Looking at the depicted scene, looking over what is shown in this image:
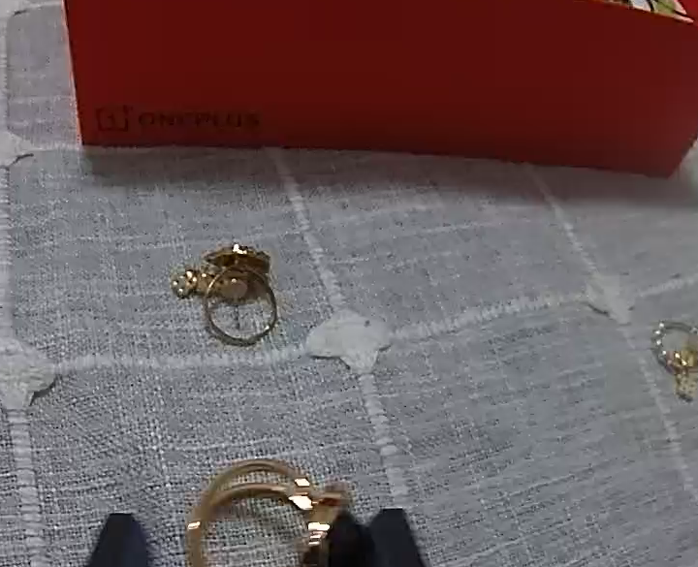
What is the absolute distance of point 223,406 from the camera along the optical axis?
0.139 m

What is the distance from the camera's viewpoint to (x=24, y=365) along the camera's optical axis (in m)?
0.135

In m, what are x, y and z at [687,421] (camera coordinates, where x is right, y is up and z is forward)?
(0.083, -0.032, 0.161)

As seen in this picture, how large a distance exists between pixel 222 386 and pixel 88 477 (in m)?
0.033

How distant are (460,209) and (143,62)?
0.286 ft

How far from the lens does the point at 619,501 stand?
0.145 metres

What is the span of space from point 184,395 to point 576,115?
130 millimetres

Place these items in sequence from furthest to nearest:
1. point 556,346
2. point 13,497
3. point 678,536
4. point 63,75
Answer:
point 63,75 > point 556,346 > point 678,536 > point 13,497

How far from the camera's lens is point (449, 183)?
0.193 meters

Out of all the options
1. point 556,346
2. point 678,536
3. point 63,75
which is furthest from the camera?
point 63,75

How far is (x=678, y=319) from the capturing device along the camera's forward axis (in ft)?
0.590

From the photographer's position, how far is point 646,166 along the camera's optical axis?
0.213 m

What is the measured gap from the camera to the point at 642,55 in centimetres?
17.5

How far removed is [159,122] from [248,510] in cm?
10.1

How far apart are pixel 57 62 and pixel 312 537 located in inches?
6.17

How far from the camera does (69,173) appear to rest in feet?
0.559

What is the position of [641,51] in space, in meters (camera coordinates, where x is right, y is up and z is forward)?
(0.078, 0.061, 0.174)

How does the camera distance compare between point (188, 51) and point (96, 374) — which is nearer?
point (96, 374)

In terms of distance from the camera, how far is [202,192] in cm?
17.5

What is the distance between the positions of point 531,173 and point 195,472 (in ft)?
0.425

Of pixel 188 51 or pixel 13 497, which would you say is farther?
pixel 188 51

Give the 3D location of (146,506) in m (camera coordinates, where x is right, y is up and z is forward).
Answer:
(-0.036, -0.040, 0.124)

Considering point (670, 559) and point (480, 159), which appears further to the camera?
point (480, 159)
